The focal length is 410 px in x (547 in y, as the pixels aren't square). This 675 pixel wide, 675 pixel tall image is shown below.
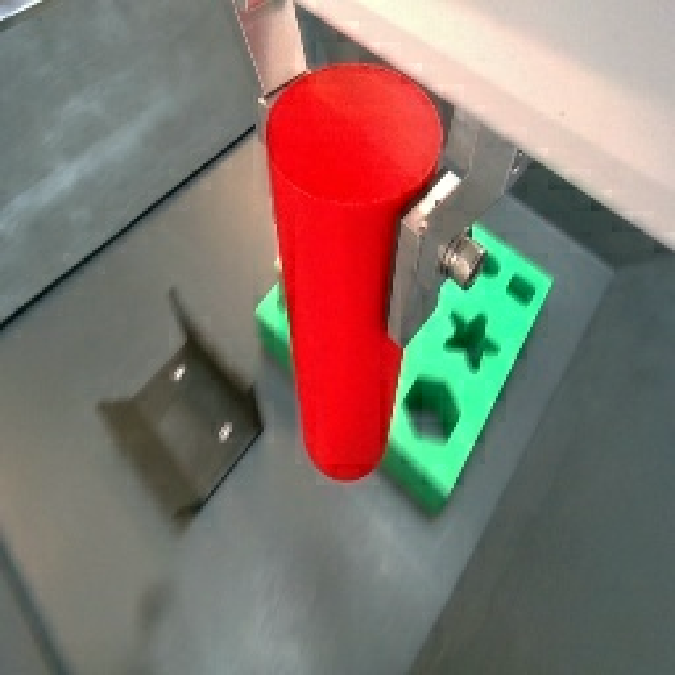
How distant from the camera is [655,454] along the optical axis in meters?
0.327

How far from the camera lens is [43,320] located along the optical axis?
0.482 meters

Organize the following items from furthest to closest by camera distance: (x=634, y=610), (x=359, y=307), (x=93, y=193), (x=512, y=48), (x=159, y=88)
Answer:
(x=159, y=88), (x=93, y=193), (x=634, y=610), (x=359, y=307), (x=512, y=48)

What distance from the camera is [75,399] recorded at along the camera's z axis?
0.440 m

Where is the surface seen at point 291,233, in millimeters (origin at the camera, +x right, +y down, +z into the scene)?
(-12, -23, 123)

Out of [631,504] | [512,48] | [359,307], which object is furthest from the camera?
[631,504]

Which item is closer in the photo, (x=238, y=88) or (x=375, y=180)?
(x=375, y=180)

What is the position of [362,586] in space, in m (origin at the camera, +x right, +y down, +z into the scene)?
(0.029, 0.168, 0.367)

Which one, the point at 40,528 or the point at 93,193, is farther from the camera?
the point at 93,193

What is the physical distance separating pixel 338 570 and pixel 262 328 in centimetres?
19.7

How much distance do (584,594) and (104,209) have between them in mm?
586

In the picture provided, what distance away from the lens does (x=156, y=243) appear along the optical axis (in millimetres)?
532

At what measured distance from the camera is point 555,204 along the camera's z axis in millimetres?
540

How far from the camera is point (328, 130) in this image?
11.7 centimetres

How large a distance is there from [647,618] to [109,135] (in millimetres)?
643

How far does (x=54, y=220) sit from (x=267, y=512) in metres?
0.377

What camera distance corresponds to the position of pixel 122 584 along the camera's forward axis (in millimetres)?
366

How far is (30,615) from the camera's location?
0.354 m

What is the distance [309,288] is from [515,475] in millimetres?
349

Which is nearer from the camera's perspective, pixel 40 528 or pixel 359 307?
pixel 359 307

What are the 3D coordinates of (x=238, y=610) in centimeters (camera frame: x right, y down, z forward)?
(-8.0, 17.9, 35.8)

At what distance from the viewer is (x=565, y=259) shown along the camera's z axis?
1.743 feet

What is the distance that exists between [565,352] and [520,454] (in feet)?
0.398
